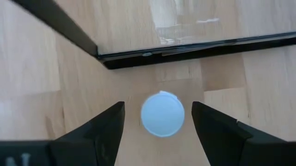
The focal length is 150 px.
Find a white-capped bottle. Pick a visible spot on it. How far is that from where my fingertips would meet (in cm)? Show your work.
Where the fingertips would meet: pixel (161, 108), depth ≈ 10.9 cm
White-capped bottle: pixel (161, 114), depth ≈ 8.8 cm
Forward = object depth − fingertip depth = 8.8 − 10.9 = -2.1 cm
Right of the fingertips ≈ -0.2 cm
Down from the fingertips ≈ 0.0 cm
Distance = √(forward² + right² + down²) = √((-2.1)² + (-0.2)² + 0.0²) = 2.1 cm
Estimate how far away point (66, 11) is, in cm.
14.6
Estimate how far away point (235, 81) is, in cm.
15.4
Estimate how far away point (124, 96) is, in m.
0.148
